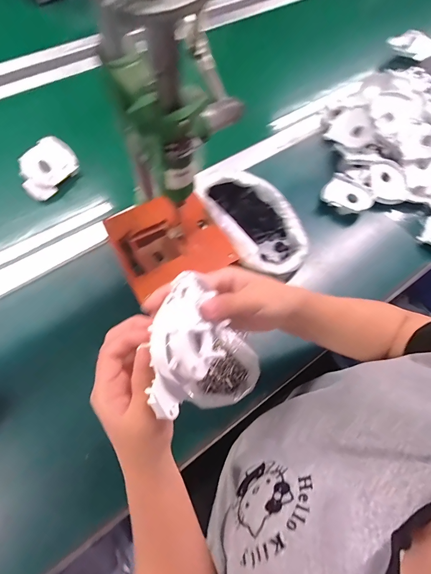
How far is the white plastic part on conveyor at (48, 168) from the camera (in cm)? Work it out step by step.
Edge pixels: (23, 188), (69, 146)
True size ≈ 11.1 cm
Size in pixels = √((69 - 23)² + (188 - 146)²) = 62 px
Focal length ≈ 310 px
Depth = focal length · true size / size in pixels = 310 · 11.1 / 62 = 55.5 cm
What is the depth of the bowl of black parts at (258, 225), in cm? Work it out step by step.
Edge pixels: (221, 171), (289, 277)
True size ≈ 21.2 cm
Size in pixels = √((289 - 221)² + (277 - 171)²) = 126 px
Depth = focal length · true size / size in pixels = 310 · 21.2 / 126 = 52.2 cm
